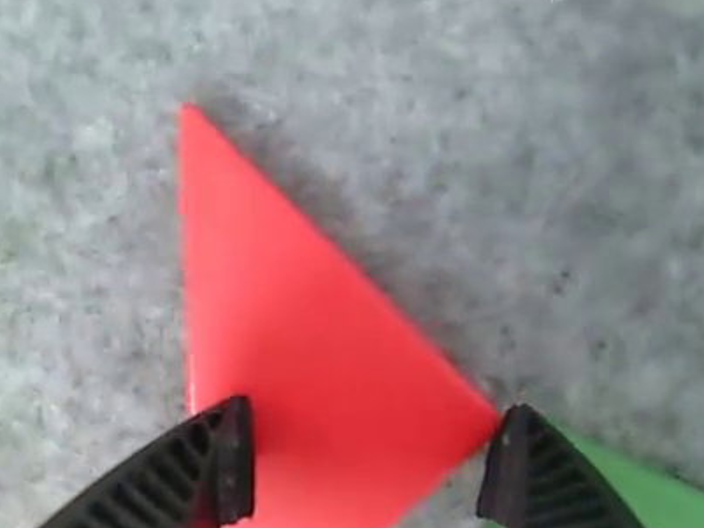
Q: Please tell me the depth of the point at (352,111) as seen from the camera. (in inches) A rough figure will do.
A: Maybe 5in.
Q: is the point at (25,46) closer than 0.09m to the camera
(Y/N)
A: N
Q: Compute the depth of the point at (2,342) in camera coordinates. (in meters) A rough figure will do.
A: 0.13m from the camera.
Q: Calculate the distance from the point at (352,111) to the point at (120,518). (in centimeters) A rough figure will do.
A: About 7cm apart.
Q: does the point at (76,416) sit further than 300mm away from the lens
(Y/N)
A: N
